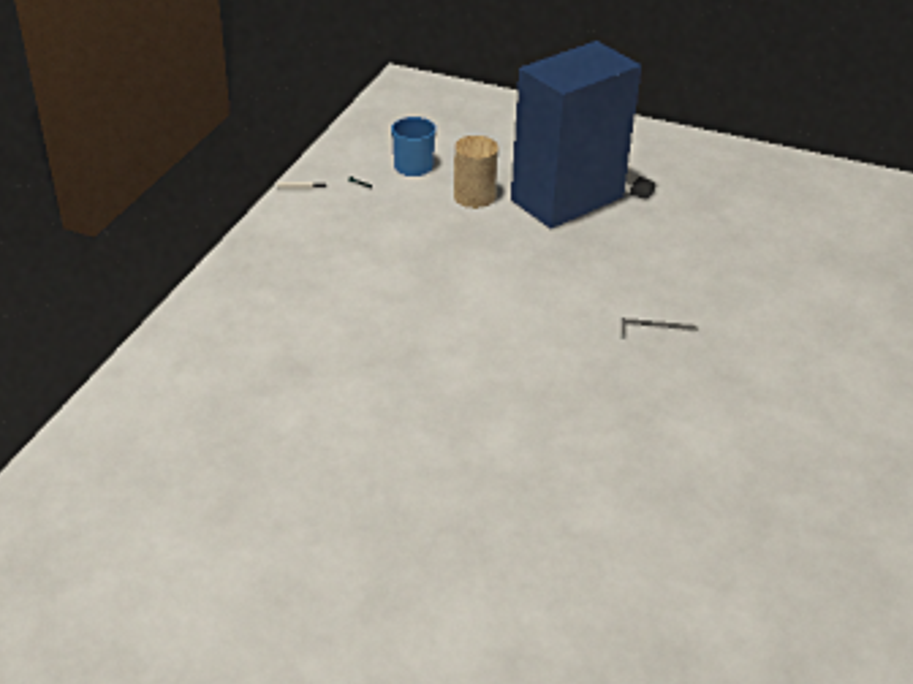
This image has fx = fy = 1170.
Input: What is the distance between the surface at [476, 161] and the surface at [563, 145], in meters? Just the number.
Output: 0.10
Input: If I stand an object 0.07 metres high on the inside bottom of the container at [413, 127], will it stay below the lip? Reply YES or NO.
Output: NO
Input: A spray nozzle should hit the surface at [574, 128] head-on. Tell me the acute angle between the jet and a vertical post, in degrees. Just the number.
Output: 90
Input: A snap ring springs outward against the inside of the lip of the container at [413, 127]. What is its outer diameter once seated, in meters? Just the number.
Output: 0.04
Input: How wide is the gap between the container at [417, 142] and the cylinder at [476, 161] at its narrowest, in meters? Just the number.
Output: 0.04
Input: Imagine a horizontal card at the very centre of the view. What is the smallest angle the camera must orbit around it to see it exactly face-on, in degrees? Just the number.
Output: 49
